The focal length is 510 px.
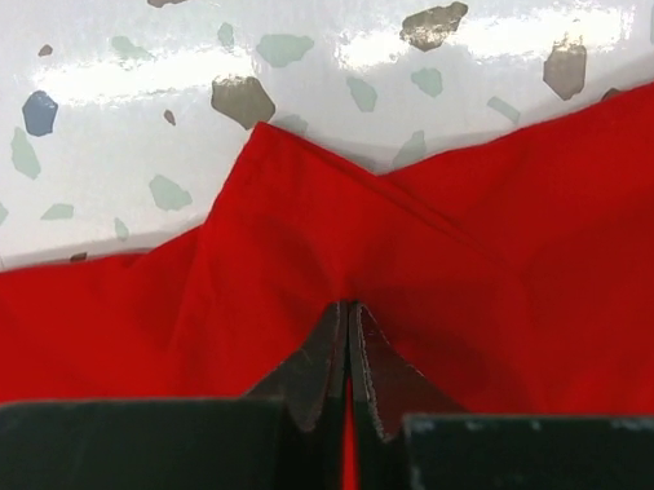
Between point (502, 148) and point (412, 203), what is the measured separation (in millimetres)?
30

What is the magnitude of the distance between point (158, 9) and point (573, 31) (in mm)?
122

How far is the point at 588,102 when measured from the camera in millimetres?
144

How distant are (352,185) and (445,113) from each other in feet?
0.116

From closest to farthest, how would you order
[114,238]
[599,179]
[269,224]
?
[599,179], [269,224], [114,238]

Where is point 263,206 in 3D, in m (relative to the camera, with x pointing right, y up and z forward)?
(-0.020, 0.012, 0.162)

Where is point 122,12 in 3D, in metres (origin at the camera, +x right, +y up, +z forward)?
(-0.063, 0.072, 0.160)

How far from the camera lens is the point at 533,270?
151mm

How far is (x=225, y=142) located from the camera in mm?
166

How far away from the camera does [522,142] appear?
0.472 ft

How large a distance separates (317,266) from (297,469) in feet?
0.383

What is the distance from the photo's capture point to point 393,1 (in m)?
0.145

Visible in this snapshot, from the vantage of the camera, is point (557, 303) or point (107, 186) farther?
point (107, 186)

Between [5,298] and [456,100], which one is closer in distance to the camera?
[456,100]

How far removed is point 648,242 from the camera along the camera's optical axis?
0.141 m

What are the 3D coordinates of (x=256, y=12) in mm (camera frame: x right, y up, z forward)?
(-21, 69, 153)

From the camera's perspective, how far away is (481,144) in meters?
0.152

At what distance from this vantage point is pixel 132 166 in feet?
0.571

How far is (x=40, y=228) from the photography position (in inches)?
7.38

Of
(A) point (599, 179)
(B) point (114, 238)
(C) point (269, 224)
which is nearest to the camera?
(A) point (599, 179)

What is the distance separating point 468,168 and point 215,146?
81mm

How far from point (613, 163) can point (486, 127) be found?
3.7 cm

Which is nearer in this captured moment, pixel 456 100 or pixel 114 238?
pixel 456 100
